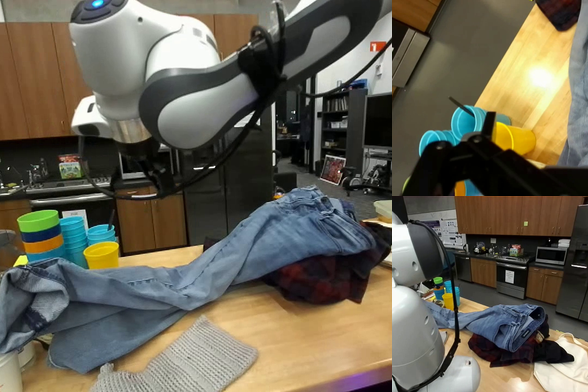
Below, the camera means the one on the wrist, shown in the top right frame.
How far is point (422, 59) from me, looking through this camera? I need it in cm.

About 279.0 cm from the camera.

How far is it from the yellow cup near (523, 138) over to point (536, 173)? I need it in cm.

The distance is about 35.1 cm.

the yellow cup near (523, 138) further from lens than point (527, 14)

no

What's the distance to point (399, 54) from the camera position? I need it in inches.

Roughly 97.0 in.

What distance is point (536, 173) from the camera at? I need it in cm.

Point (536, 173) sits about 8.0 cm away.

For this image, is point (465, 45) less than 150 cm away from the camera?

no

